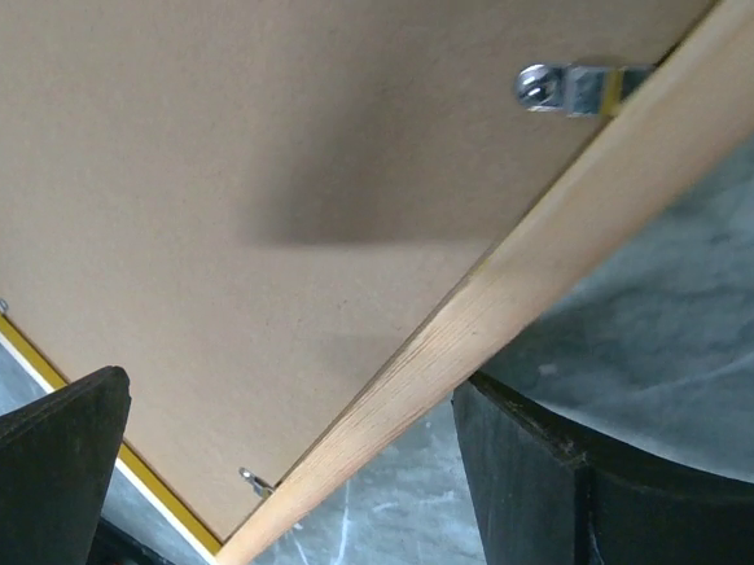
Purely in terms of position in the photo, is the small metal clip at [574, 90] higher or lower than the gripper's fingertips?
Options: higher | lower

higher

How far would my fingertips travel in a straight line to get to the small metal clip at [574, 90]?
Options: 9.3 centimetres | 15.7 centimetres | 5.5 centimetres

9.3 centimetres

